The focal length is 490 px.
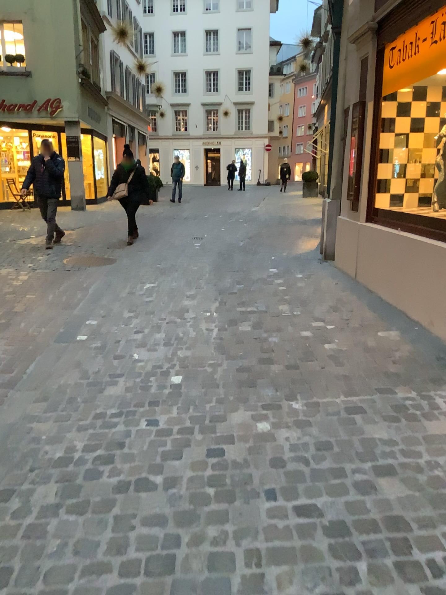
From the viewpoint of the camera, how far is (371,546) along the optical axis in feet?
5.42

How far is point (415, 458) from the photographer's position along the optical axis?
6.98ft

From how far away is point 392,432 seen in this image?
2.34 meters

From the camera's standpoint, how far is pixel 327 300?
460 centimetres

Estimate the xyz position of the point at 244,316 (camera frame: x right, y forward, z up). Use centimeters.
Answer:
(19, 425, -22)

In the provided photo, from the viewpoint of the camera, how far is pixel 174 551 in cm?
167

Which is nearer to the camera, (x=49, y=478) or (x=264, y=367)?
(x=49, y=478)

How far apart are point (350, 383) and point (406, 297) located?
56.8 inches

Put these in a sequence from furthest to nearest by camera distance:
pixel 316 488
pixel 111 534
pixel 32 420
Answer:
pixel 32 420 > pixel 316 488 > pixel 111 534

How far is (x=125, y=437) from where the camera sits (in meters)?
2.39

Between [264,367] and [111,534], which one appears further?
[264,367]

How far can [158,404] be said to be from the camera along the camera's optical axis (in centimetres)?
272

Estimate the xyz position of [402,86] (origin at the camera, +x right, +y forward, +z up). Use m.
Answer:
(1.56, 4.27, 1.78)

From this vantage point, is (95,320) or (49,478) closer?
(49,478)

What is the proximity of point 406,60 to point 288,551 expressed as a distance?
4054mm

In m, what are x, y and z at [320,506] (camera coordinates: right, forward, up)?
(0.37, 1.86, -0.82)

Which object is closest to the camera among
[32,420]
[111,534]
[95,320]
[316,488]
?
[111,534]

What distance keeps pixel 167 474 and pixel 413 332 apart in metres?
2.35

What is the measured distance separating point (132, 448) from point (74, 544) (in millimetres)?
594

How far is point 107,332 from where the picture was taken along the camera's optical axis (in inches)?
155

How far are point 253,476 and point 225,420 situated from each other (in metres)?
0.49

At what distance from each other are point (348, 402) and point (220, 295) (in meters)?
2.40

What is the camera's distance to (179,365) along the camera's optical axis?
3.26 metres
